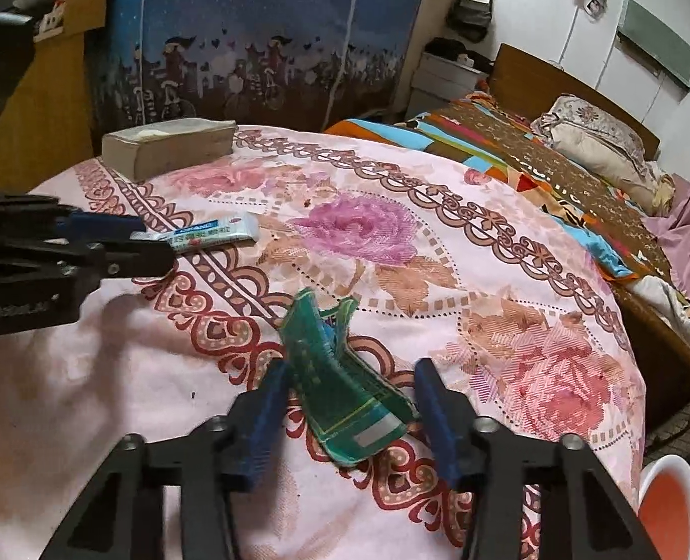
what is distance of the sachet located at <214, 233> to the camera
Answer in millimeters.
161 mm
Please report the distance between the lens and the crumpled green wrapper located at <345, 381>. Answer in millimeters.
100 mm
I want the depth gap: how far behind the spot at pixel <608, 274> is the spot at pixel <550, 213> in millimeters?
127 mm
